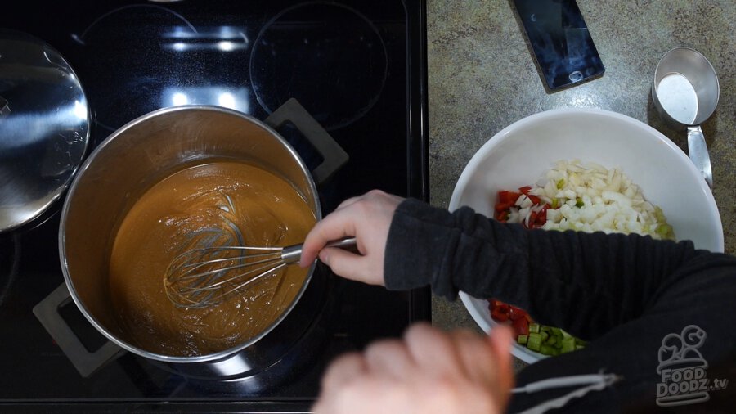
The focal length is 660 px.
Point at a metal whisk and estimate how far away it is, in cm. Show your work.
Pixel: (226, 270)
Edges: (163, 286), (353, 239)
Apparent size = sqrt((353 - 163)**2 + (286 - 239)**2) = 196 px
True size ~ 19.2 cm
Distance = focal length * true size / apparent size = 660 * 19.2 / 196 = 64.7 cm
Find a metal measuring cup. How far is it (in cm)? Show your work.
Pixel: (688, 98)
Edges: (676, 47), (711, 186)
Apparent size = sqrt((711 - 676)**2 + (186 - 47)**2) = 143 px
True size ~ 15.0 cm
Distance = focal length * true size / apparent size = 660 * 15.0 / 143 = 69.2 cm
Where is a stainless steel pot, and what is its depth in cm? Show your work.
Pixel: (150, 166)
Edges: (61, 343), (292, 100)
Apparent size = sqrt((292 - 61)**2 + (343 - 100)**2) = 335 px
True size ~ 32.2 cm
Distance = focal length * true size / apparent size = 660 * 32.2 / 335 = 63.4 cm
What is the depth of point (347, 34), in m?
0.70
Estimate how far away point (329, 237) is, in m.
0.55
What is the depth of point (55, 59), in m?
0.70
